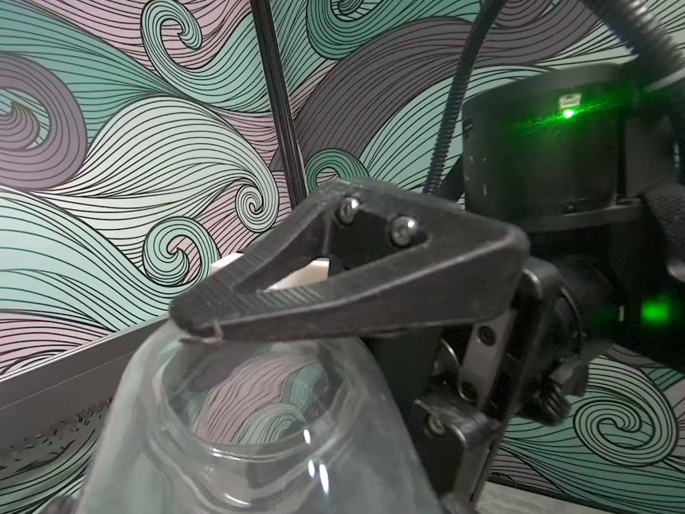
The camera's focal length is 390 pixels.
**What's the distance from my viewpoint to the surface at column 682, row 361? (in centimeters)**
roughly 18.4cm

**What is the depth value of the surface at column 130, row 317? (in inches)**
roughly 21.4in

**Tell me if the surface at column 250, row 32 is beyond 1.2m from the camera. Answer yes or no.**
no

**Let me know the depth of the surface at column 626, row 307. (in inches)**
roughly 7.3in

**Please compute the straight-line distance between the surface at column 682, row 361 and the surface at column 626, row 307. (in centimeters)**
roughly 2.7cm

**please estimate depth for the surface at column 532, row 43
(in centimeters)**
roughly 64.4cm

